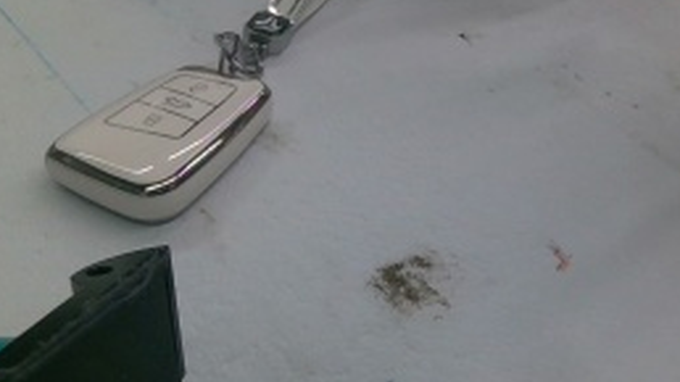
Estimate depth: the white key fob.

Approximately 17 centimetres

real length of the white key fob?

Approximately 7 centimetres

